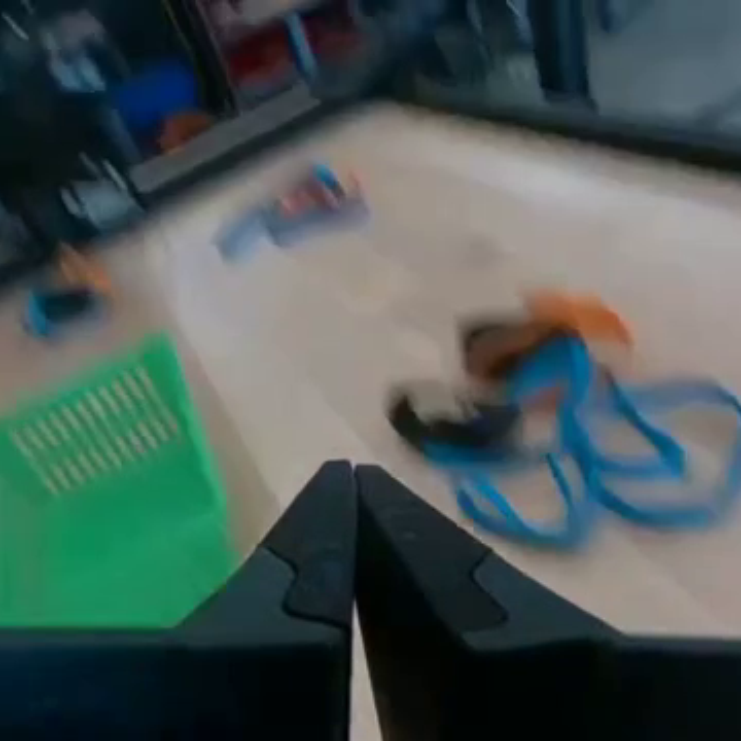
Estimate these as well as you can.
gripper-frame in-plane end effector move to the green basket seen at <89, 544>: Left by 109 mm; down by 132 mm
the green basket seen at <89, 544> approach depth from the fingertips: 171 mm
